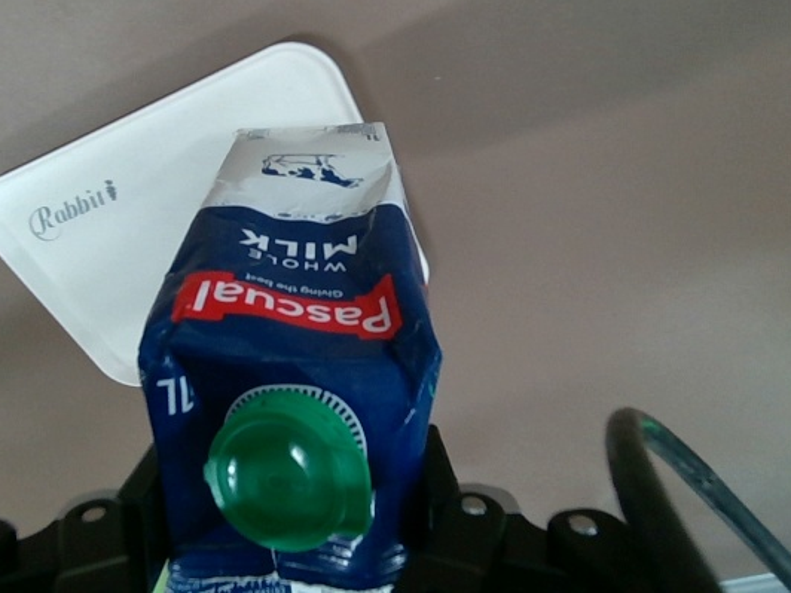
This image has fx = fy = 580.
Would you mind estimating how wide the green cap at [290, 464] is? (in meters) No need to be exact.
Close to 0.03 m.
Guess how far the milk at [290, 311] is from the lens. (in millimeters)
The depth is 136 mm.
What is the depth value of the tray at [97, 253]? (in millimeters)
It's roughly 451 mm from the lens.
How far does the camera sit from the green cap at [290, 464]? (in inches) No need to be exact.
Its depth is about 4 in.
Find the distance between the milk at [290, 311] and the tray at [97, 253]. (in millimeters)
That's roughly 362 mm.
